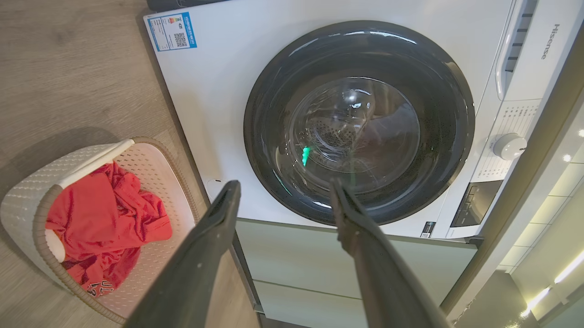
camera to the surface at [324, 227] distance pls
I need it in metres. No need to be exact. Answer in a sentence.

The z-distance from the camera to the surface at [324, 227] is 0.70 m.

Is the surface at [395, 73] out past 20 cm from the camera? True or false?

true

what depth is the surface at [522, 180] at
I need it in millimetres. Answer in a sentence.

The depth of the surface at [522, 180] is 456 mm.

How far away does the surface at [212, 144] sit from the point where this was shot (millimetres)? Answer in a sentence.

The range from the camera to the surface at [212, 144] is 612 mm.

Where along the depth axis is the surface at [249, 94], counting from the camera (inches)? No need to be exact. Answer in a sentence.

The z-distance from the camera to the surface at [249, 94] is 19 in.

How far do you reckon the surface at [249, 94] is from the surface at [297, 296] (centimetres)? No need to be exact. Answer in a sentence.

The real-world distance between the surface at [249, 94] and the surface at [297, 296] is approximately 97 cm.

